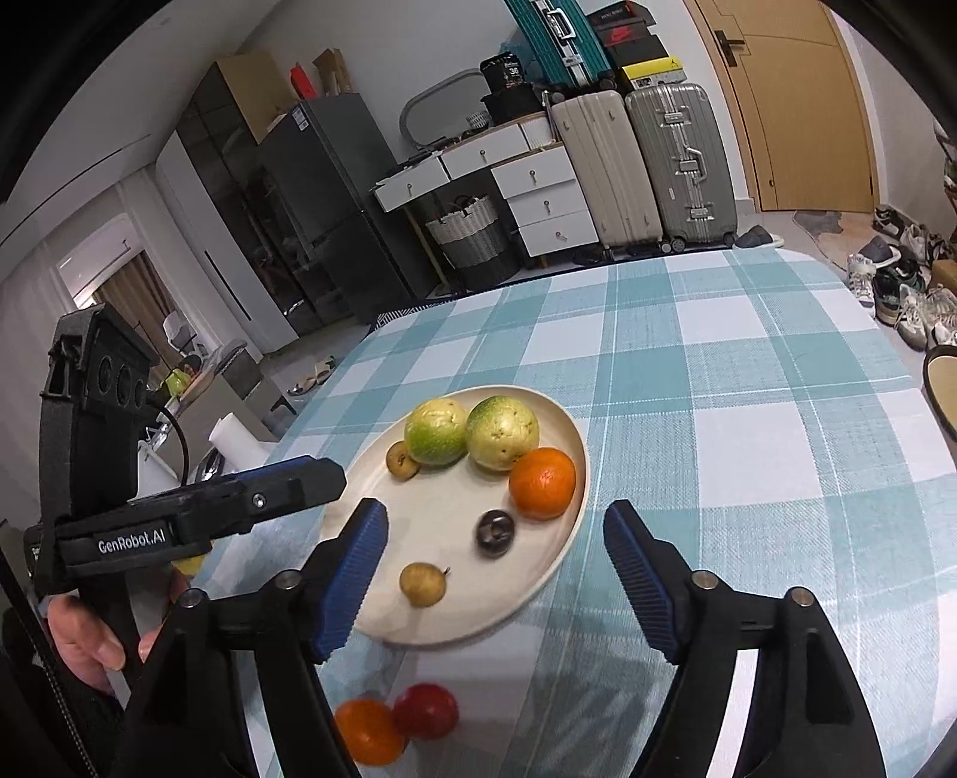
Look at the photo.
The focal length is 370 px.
[request] From the viewpoint of someone looking back toward the camera, is the paper roll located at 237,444 on their left or right?
[reply] Right.
[request] Imagine a barrier running down the left edge of the frame. Which would be nearer to it sideways, the paper roll or the orange located at 543,476?
[reply] The paper roll.
[request] A helper must lay a rope straight from the camera to one object. Which requires the longest rope, the orange located at 543,476 or the larger red tomato located at 426,708?
[reply] The orange.
[request] A rope from the camera is just long enough to reach the orange located at 543,476. Would it reach the larger red tomato located at 426,708 too?
[reply] Yes.
